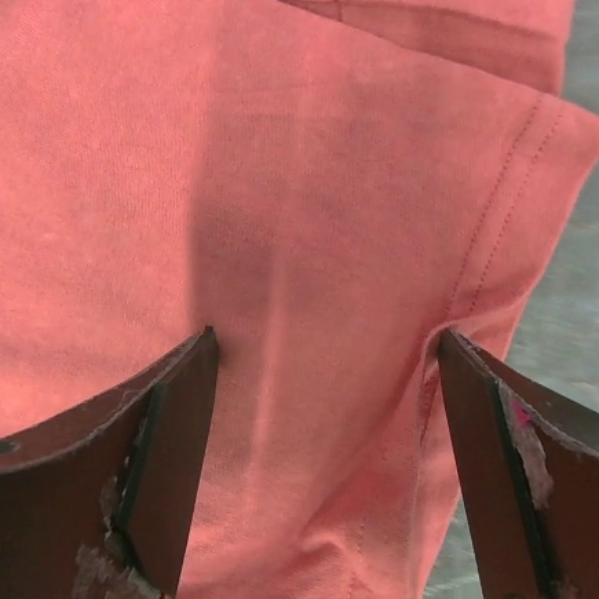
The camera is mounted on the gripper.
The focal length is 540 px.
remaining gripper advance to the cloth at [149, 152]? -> Something like 41 millimetres.
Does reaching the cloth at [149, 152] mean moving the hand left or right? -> Left!
